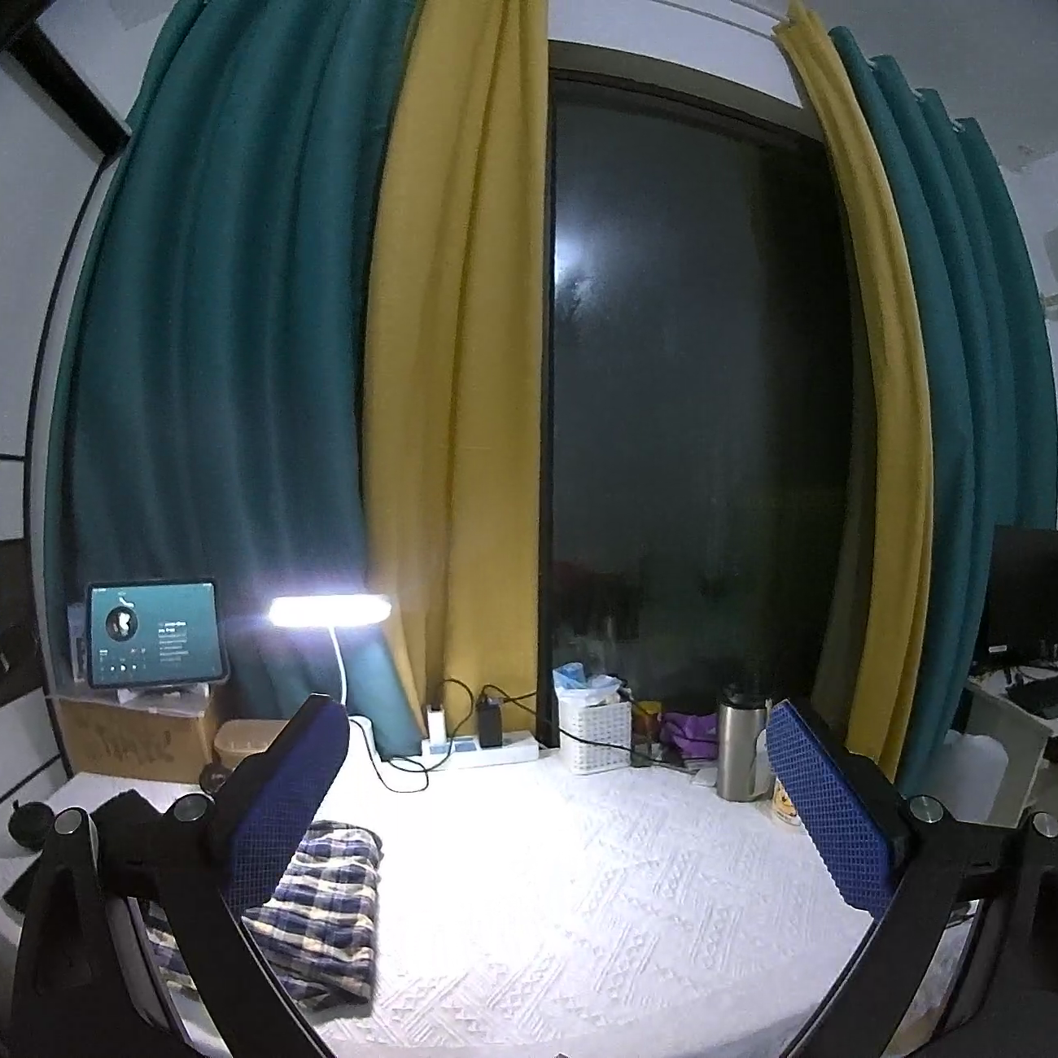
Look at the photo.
**Question:** Do you know how wide the white basket located at (587, 721) is?
**Answer:** 11.0 centimetres

